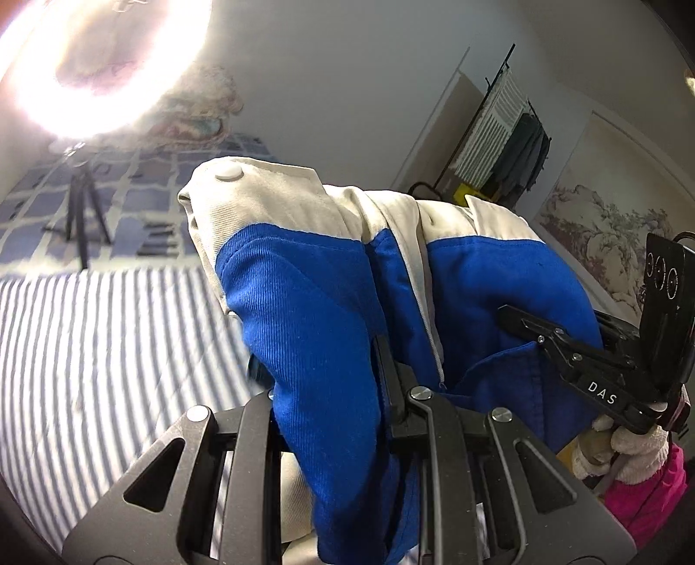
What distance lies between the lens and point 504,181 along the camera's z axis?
1865 millimetres

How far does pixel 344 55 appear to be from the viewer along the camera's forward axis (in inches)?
45.28

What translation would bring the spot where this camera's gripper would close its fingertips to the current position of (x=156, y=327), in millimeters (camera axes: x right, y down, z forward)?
(-252, 37, 147)

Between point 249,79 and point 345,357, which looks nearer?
point 345,357

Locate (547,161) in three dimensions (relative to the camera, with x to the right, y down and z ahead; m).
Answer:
(2.394, -1.339, 2.353)

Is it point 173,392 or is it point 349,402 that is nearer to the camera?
point 349,402

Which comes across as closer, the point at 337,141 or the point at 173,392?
the point at 173,392

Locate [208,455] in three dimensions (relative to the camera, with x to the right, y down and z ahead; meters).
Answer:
(-0.038, 0.050, 0.053)

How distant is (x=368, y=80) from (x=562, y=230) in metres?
2.69

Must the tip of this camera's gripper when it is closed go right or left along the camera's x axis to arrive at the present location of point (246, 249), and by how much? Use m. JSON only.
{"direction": "left", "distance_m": 0.036}

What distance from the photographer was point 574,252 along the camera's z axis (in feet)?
7.33

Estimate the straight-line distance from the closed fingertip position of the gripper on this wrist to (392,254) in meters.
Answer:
0.06

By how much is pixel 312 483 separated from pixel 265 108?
1.52 meters

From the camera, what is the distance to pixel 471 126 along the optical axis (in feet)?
5.16

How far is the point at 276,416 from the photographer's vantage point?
0.227ft

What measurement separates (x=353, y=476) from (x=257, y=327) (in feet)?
0.19

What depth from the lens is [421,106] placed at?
5.471 feet

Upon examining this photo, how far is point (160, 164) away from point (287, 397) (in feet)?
2.78

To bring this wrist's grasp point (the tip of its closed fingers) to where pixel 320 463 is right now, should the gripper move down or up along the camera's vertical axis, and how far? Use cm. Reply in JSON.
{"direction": "down", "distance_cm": 2.0}

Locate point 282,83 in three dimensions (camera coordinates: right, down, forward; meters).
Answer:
(-0.352, -0.994, 1.117)

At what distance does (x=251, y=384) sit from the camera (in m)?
0.29

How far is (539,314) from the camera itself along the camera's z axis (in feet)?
0.64

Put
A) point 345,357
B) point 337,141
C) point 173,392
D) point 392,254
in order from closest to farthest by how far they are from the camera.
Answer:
1. point 345,357
2. point 392,254
3. point 173,392
4. point 337,141

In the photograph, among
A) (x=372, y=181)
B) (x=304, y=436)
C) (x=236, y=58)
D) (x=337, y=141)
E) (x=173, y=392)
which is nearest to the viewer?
(x=304, y=436)

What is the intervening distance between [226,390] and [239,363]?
4.5 cm

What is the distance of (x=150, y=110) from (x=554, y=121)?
379.5cm

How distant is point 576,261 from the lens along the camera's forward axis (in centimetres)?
219.5
